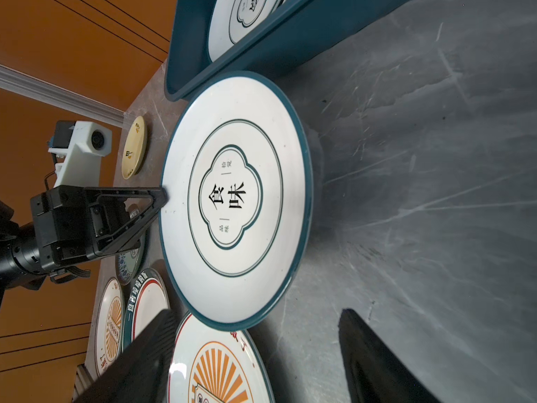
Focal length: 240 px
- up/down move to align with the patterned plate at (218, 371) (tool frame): down by 185 millimetres
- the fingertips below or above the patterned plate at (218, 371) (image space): above
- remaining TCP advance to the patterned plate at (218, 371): 77 millimetres
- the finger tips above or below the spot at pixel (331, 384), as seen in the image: above
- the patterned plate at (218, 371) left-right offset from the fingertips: left by 37 millimetres
